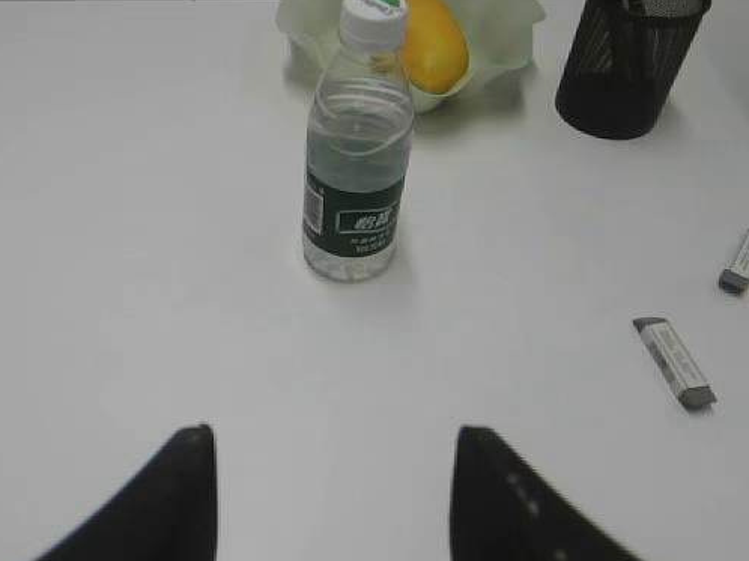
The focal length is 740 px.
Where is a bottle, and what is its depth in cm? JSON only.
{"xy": [361, 116], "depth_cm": 37.8}
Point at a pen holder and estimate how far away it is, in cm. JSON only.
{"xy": [627, 53], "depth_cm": 51.6}
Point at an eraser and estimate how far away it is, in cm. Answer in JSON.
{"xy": [682, 372], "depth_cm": 41.4}
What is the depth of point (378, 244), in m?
0.44
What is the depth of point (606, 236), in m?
0.49
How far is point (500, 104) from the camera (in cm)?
58.9
